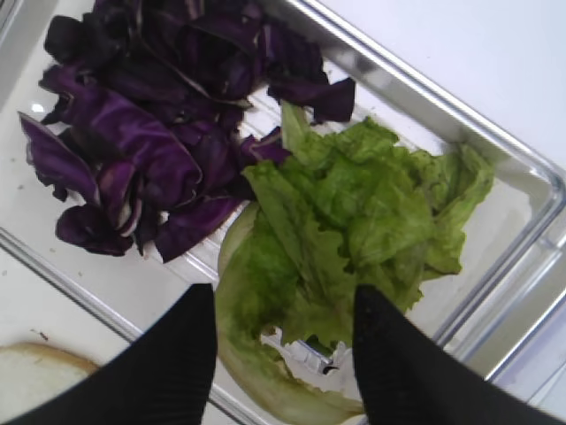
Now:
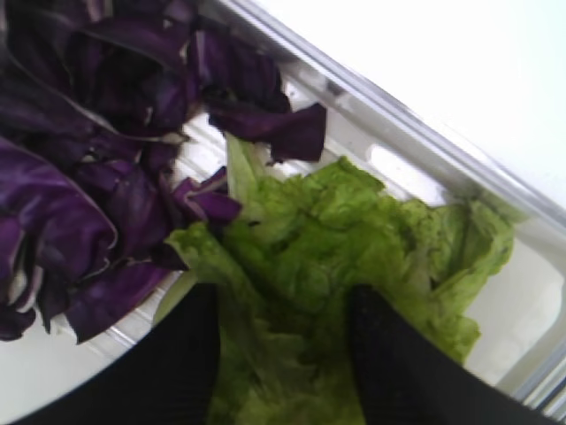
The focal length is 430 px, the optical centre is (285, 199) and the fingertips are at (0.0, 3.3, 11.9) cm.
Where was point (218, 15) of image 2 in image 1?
[279, 12]
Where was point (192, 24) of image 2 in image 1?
[261, 20]
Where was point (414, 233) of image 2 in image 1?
[420, 174]
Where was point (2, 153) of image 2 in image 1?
[125, 111]
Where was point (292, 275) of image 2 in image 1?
[329, 199]
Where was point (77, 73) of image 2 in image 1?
[182, 55]
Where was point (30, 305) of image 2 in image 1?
[131, 231]
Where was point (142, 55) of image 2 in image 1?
[228, 41]
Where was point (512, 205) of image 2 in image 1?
[492, 147]
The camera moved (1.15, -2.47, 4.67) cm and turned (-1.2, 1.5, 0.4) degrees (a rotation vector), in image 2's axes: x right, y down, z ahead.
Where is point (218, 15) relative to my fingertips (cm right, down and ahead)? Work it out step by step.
Same point in image 1: (279, 12)
Lens distortion: small
With the camera's turn undone = (279, 12) rotated by (1.2, -1.5, -0.4) degrees = (266, 1)
Parallax in x = 266 - 218 = 48 px
Pixels from centre = 266 - 285 = -19 px
Depth = (focal length * move right - pixels from centre * move ahead) / parallax = (430 * 1.15 - (-19) * 4.67) / 48 = (494.5 - (-88.73)) / 48 = 583.23 / 48 = 12.2 cm
Right of the camera = (x - centre x) * depth / focal length = (218 - 285) * 12.2 / 430 = -1.9 cm
Down from the camera = (y - centre y) * depth / focal length = (15 - 199) * 12.2 / 430 = -5.2 cm
Offset = (right, down, depth) - fingertips = (-1.9, -5.2, 12.2) - (0.0, 3.3, 11.9) = (-1.9, -8.5, 0.3) cm
Would the fingertips close on that exact spot? no
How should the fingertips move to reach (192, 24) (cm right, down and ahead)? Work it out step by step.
Same point in image 1: (261, 20)
Lens distortion: small
With the camera's turn undone = (261, 20) rotated by (1.2, -1.5, -0.4) degrees = (248, 9)
Parallax in x = 248 - 192 = 56 px
Pixels from centre = 248 - 285 = -37 px
Depth = (focal length * move right - pixels from centre * move ahead) / parallax = (430 * 1.15 - (-37) * 4.67) / 56 = (494.5 - (-172.79)) / 56 = 667.29 / 56 = 11.9 cm
Right of the camera = (x - centre x) * depth / focal length = (192 - 285) * 11.9 / 430 = -2.6 cm
Down from the camera = (y - centre y) * depth / focal length = (24 - 199) * 11.9 / 430 = -4.8 cm
Offset = (right, down, depth) - fingertips = (-2.6, -4.8, 11.9) - (0.0, 3.3, 11.9) = (-2.6, -8.1, 0.0) cm
Would the fingertips close on that exact spot? no
